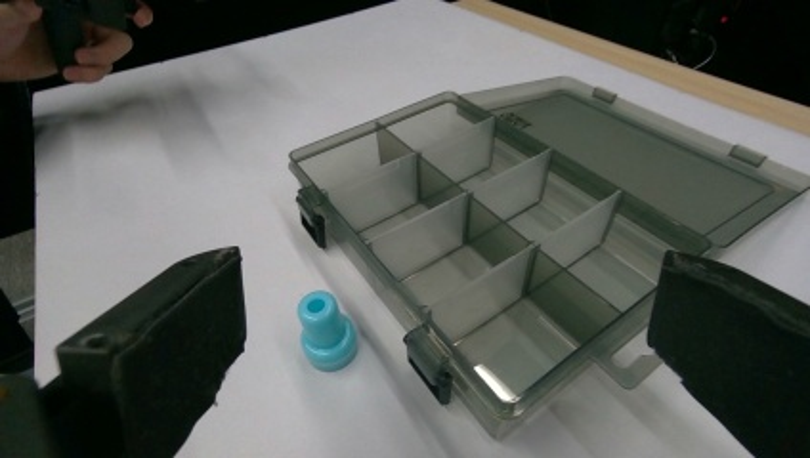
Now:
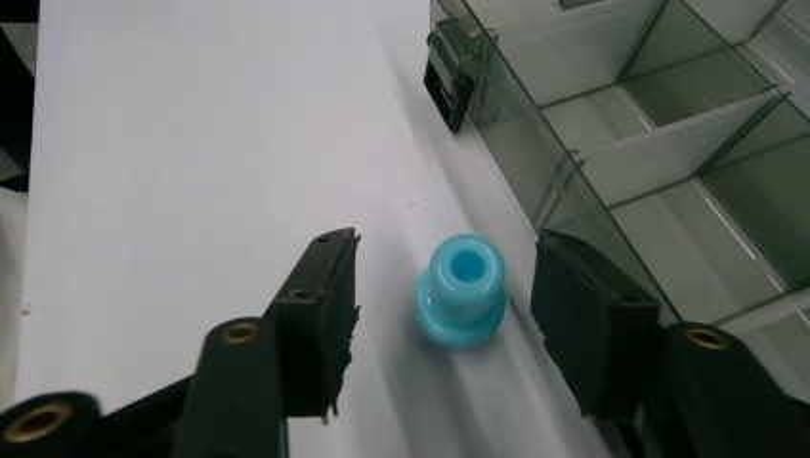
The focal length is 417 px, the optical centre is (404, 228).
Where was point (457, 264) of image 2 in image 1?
[311, 306]
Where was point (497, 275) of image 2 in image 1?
[332, 306]
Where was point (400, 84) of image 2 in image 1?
[288, 228]
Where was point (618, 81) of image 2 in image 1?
[418, 201]
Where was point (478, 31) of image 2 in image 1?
[317, 191]
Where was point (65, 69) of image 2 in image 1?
[54, 260]
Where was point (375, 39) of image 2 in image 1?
[270, 203]
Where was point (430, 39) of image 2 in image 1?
[297, 199]
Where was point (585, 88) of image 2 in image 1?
[400, 208]
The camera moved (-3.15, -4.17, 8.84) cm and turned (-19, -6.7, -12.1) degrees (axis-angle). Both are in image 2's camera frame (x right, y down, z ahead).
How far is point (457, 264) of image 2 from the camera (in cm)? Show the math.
Match in image 1: (311, 306)
Lens distortion: small
Corrected for the turn = (311, 306) rotated by (19, 6.7, 12.1) degrees = (362, 151)
Parallax in y = 151 - 264 = -113 px
Pixels from centre = 151 - 228 = -77 px
Depth = (focal length · move down - pixels from centre · move ahead) / parallax = (417 · (-4.17) - (-77) · 8.84) / (-113) = (-1738.89 - (-680.68)) / (-113) = -1058.21 / (-113) = 9.4 cm
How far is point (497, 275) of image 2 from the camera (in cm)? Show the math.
Match in image 1: (332, 306)
Lens distortion: small
Corrected for the turn = (332, 306) rotated by (19, 6.7, 12.1) degrees = (382, 156)
Parallax in y = 156 - 275 = -119 px
Pixels from centre = 156 - 228 = -72 px
Depth = (focal length · move down - pixels from centre · move ahead) / parallax = (417 · (-4.17) - (-72) · 8.84) / (-119) = (-1738.89 - (-636.48)) / (-119) = -1102.41 / (-119) = 9.3 cm
